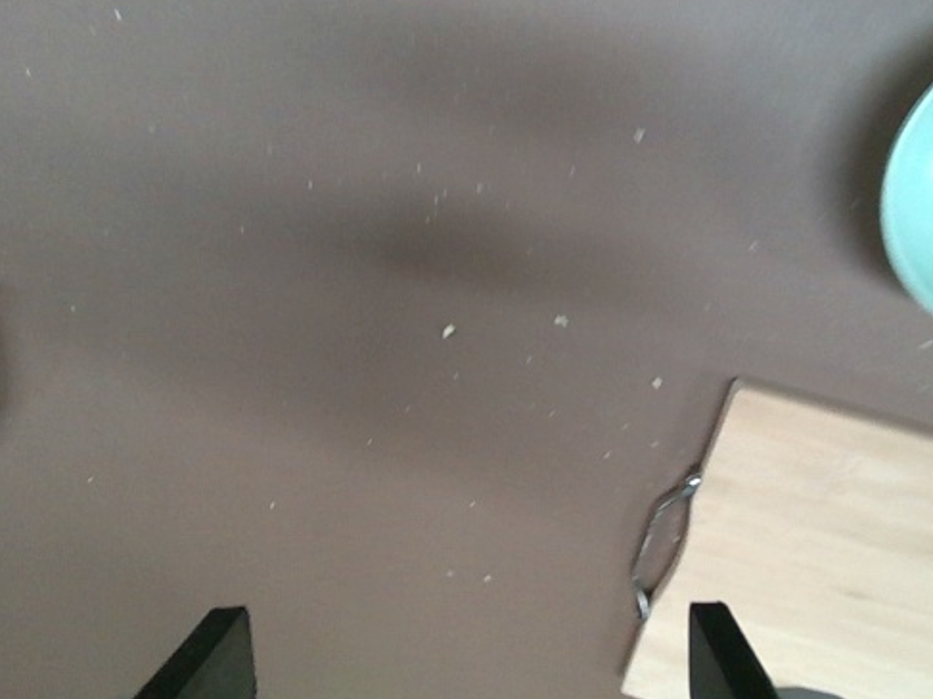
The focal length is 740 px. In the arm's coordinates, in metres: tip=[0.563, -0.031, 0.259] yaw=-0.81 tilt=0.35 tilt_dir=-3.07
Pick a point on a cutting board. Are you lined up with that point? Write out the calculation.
Cutting board: at (868, 544)
Spot straight below the gripper: (606, 277)
Gap right in the picture ≈ 0.154 m
Gap up in the picture ≈ -0.145 m
Picture right, in the arm's axes = (cos(yaw), sin(yaw)) = (cos(-0.81), sin(-0.81)) = (0.689, -0.724)
Picture up, in the arm's axes = (-sin(yaw), cos(yaw)) = (0.724, 0.689)
Move = gap right · picture right + gap up · picture up = 0.154 · (0.689, -0.724) + (-0.145) · (0.724, 0.689) = (0.001, -0.211) m
Target = tip + move = (0.563, -0.031) + (0.001, -0.211) = (0.564, -0.242) m
Distance to move = √(0.001² + (-0.211)²) = 0.211 m
Lined up (within 0.02 m)? 0.211 ≥ 0.02, so no
